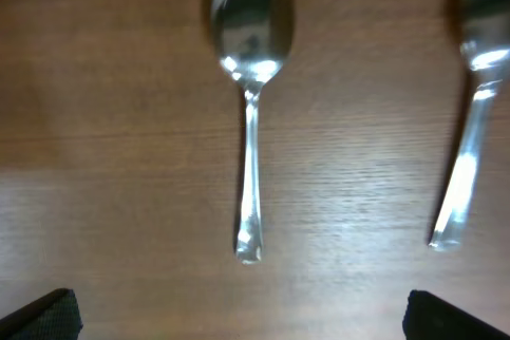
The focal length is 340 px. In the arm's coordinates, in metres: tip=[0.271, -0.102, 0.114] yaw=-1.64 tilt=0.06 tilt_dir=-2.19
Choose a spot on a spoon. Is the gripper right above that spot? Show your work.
Spoon: at (502, 15)
Where the gripper would land: (228, 147)
Offset right in the image ≈ 0.137 m
Offset up in the image ≈ 0.074 m
Image right, in the arm's axes = (cos(yaw), sin(yaw)) = (cos(-1.64), sin(-1.64)) = (-0.069, -0.998)
Image up, in the arm's axes = (-sin(yaw), cos(yaw)) = (0.998, -0.069)
Move = offset right × image right + offset up × image up = 0.137 × (-0.069, -0.998) + 0.074 × (0.998, -0.069) = (0.064, -0.142) m
Target = tip + move = (0.271, -0.102) + (0.064, -0.142) = (0.335, -0.244) m
Length of the move = √(0.064² + (-0.142)²) = 0.156 m
Lined up (within 0.02 m)? 0.156 ≥ 0.02, so no
